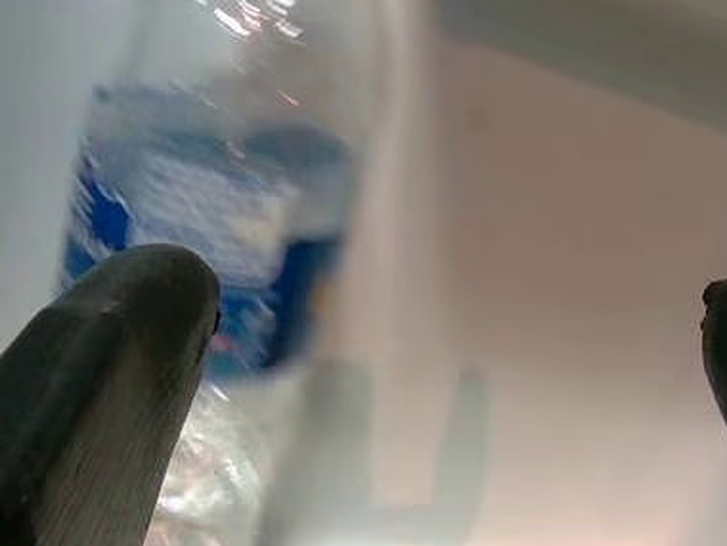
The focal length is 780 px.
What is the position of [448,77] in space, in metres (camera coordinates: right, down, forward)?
(0.021, -0.049, 0.189)

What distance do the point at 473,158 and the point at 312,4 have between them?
0.222 ft

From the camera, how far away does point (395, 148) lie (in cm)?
19.7

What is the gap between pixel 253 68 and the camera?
0.15 m

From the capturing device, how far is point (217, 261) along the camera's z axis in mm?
144

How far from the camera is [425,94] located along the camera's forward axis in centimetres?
19.1

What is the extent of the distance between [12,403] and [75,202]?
9.8cm

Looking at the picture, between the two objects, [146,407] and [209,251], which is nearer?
[146,407]

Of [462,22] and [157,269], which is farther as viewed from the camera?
[462,22]

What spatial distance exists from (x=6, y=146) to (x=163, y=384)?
0.13 meters

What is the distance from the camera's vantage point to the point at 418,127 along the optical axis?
0.638ft

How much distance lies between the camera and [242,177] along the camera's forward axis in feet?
0.47

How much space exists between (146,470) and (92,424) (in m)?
0.02

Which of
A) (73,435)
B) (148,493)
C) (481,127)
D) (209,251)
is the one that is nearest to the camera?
(73,435)

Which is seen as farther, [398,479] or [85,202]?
[398,479]

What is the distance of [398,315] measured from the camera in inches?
8.59

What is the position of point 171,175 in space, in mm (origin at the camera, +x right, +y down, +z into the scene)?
(-35, -18, 144)

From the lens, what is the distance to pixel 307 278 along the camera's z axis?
0.15m

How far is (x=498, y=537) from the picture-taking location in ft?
0.84

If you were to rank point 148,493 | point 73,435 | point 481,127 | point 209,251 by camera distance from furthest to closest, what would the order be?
1. point 481,127
2. point 209,251
3. point 148,493
4. point 73,435

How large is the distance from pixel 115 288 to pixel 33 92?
0.12 metres

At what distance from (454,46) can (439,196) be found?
0.129ft

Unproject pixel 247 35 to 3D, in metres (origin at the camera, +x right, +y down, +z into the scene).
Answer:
(-0.022, -0.046, 0.148)
